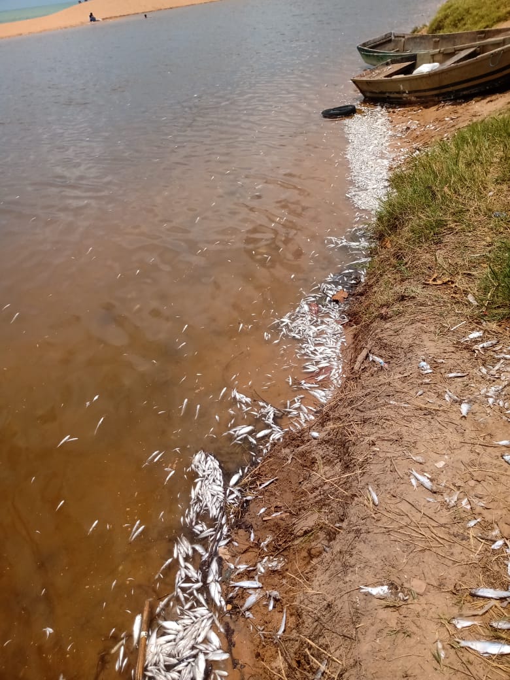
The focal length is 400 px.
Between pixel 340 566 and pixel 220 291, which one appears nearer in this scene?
pixel 340 566

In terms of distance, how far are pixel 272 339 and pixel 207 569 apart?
11.7 feet

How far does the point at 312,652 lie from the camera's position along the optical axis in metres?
2.95

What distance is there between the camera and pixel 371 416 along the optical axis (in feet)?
14.5

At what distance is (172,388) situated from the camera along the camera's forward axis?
5965mm

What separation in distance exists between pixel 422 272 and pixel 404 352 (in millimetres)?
1846

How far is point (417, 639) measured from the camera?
266cm

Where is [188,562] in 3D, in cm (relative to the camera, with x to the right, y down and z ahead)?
(-67, 224, 403)

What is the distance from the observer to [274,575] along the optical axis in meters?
3.61

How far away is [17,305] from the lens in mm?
7719

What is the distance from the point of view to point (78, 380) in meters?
6.21

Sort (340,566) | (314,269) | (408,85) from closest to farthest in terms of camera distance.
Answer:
(340,566) < (314,269) < (408,85)

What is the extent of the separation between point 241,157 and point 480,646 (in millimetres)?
13325

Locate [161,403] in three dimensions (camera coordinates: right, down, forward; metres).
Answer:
(-1.34, 0.92, 5.77)

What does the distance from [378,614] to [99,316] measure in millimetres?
6306

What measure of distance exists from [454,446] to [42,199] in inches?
486

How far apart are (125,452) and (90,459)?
1.47 feet

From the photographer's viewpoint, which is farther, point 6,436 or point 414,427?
point 6,436

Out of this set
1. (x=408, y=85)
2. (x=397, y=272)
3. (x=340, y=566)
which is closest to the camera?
(x=340, y=566)

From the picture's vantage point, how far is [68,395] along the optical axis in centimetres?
598

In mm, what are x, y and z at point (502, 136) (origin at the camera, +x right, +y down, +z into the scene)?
(4911, -4042, 7961)

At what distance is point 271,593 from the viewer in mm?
3482

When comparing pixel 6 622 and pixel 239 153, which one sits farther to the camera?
pixel 239 153
